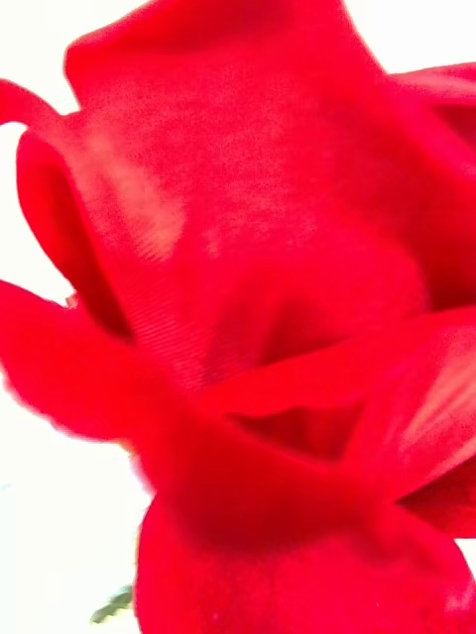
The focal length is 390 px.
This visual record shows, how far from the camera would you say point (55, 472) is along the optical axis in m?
0.288

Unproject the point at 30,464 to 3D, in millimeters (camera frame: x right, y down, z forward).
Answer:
(-157, 113, 299)

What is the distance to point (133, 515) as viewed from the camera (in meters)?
0.257

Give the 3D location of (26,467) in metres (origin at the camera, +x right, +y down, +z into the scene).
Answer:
(-0.160, 0.116, 0.300)

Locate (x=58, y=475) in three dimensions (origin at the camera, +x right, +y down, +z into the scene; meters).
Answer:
(-0.130, 0.116, 0.287)

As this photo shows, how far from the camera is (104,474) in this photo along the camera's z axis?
272mm

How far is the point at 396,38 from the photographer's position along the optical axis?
0.251 m

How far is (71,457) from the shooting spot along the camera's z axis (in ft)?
0.933

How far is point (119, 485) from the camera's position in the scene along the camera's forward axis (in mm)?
265

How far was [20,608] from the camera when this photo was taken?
277 mm

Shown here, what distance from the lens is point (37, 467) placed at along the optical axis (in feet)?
0.970

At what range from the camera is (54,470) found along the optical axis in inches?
11.37
